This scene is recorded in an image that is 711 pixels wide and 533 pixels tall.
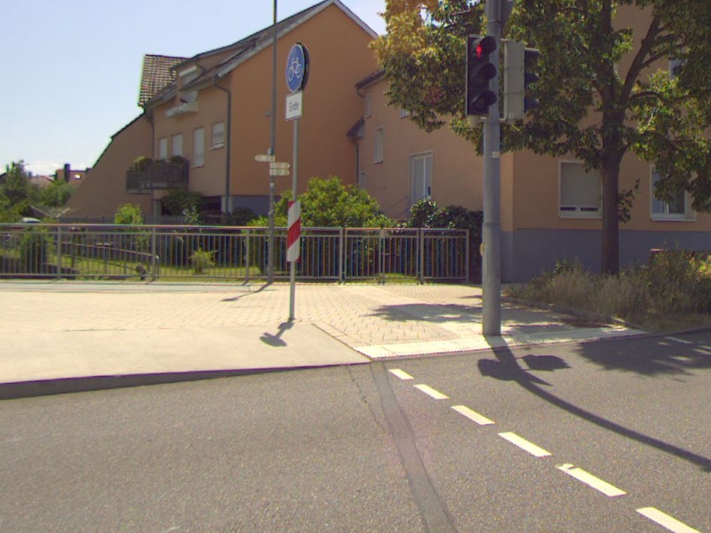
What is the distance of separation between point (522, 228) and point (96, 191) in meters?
34.1

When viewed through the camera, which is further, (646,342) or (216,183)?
(216,183)

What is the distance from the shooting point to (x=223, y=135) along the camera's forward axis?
30451 mm

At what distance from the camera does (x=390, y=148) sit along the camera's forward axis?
27060mm

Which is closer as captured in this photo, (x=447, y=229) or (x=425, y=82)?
(x=425, y=82)

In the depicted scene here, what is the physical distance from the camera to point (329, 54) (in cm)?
3066

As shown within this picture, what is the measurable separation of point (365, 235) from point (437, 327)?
1165 cm

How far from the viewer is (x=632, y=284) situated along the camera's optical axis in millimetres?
10868

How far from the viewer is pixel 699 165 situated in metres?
15.8

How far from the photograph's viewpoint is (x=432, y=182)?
23.7 metres

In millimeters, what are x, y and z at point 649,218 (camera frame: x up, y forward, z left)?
(1218, 20008, -7943)

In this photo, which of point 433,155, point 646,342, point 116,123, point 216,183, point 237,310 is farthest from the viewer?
point 116,123

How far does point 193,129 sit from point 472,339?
2759 cm

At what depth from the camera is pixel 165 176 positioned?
33920 millimetres

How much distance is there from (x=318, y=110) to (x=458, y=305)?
67.6 ft

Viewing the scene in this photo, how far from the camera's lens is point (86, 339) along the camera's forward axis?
7.86m

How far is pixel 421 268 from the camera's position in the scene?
2039cm

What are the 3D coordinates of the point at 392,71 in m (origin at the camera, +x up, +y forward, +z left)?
(3.20, 12.93, -0.63)

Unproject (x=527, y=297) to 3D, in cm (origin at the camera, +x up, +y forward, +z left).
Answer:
(-49, 1218, -277)

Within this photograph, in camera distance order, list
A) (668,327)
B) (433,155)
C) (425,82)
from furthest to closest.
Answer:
1. (433,155)
2. (425,82)
3. (668,327)

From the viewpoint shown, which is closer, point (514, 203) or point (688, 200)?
point (688, 200)

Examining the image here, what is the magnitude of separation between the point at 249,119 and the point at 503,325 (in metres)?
22.6

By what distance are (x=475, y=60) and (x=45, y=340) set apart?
5.26m
